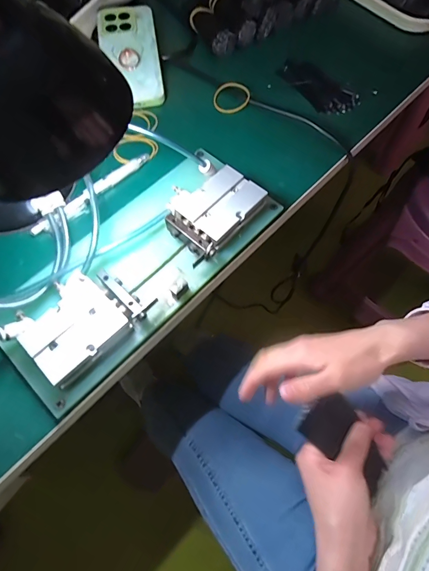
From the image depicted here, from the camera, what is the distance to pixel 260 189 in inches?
13.32

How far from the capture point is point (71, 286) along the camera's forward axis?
0.996 feet

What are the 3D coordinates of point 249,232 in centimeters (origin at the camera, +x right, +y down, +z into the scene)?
(3.5, -5.2, 34.4)

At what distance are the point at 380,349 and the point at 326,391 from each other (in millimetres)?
62

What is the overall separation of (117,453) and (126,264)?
0.816 metres

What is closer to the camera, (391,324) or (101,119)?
(101,119)

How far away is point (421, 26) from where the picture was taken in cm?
47.0

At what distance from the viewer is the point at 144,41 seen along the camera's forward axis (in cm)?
44.8

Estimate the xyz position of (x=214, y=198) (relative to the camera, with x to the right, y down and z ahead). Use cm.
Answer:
(0.0, -8.5, 33.9)

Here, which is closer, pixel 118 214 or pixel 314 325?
pixel 118 214

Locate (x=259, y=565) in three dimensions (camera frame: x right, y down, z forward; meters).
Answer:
(0.054, 0.335, 0.417)

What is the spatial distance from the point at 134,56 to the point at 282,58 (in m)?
0.194

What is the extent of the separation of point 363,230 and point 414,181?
0.723 feet

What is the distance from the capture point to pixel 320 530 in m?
0.293

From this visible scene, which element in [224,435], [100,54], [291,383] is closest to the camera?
[100,54]

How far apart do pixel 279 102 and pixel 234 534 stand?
0.546 metres

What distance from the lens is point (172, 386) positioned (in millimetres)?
522

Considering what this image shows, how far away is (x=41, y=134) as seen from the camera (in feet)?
0.621

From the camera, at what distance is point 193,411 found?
0.514 meters

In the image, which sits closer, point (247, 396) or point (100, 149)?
point (100, 149)

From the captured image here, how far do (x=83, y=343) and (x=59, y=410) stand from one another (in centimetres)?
5.6

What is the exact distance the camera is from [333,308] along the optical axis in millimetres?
997

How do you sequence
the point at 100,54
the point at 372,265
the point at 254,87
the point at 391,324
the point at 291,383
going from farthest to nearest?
1. the point at 372,265
2. the point at 254,87
3. the point at 391,324
4. the point at 291,383
5. the point at 100,54
